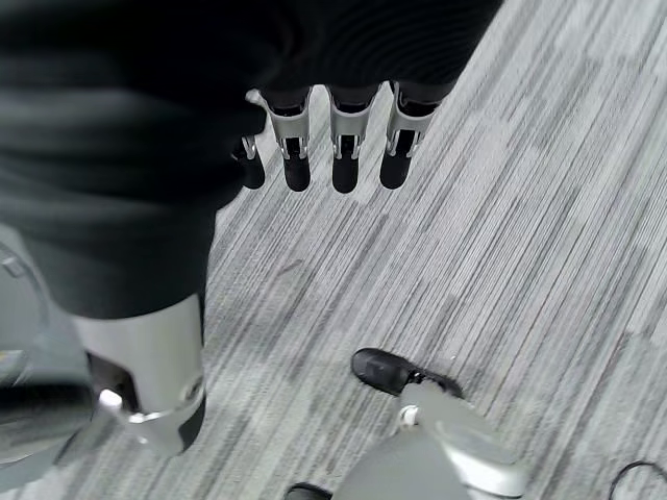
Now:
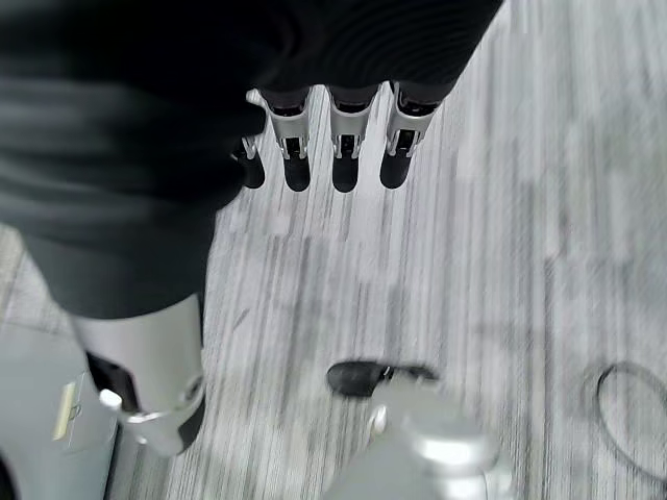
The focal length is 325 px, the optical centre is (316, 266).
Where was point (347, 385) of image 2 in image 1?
[373, 372]
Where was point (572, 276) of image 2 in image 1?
[643, 362]
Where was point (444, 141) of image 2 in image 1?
[575, 170]
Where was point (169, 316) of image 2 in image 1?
on the gripper
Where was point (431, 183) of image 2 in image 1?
[542, 209]
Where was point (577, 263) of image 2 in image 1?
[654, 351]
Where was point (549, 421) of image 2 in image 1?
[553, 485]
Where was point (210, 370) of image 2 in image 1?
[243, 298]
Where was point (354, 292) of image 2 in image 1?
[414, 285]
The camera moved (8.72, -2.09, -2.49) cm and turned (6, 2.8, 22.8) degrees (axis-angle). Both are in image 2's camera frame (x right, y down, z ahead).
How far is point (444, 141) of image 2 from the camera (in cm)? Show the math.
Match in image 1: (575, 170)
Lens distortion: small
Without the rotation = (575, 170) rotated by (-6, -2.8, -22.8) degrees = (495, 125)
Shift in x = 495 - 444 = 51 px
Pixels from centre = 495 - 316 = 179 px
Depth = (focal length * move right - pixels from centre * move ahead) / shift = (325 * 8.72 - 179 * (-2.49)) / 51 = (2834 - (-445.71)) / 51 = 3279.71 / 51 = 64.3 cm
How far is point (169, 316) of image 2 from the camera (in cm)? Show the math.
Match in image 1: it moves with the camera, so can't triangulate
Estimated depth ~ 6.9 cm
